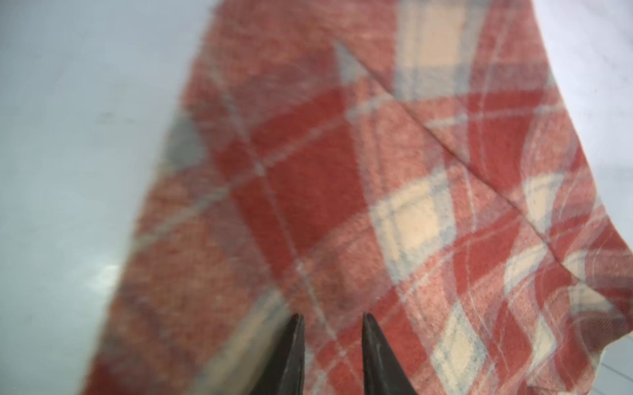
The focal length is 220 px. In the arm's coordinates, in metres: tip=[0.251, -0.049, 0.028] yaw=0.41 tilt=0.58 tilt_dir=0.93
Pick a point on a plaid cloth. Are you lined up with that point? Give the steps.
Plaid cloth: pixel (309, 187)
Where the gripper would land: (320, 317)
Offset right in the picture ≈ -0.004 m
Offset up in the picture ≈ 0.055 m
Picture right, in the arm's axes = (cos(yaw), sin(yaw)) = (cos(0.41), sin(0.41)) = (0.917, 0.399)
Picture up, in the arm's axes = (-sin(yaw), cos(yaw)) = (-0.399, 0.917)
Move = offset right × picture right + offset up × picture up = -0.004 × (0.917, 0.399) + 0.055 × (-0.399, 0.917) = (-0.026, 0.049) m
Goal = tip + move = (0.251, -0.049) + (-0.026, 0.049) = (0.225, 0.000) m
Length of the move = √((-0.026)² + 0.049²) = 0.055 m
Lined up (within 0.02 m)? 0.055 ≥ 0.02, so no
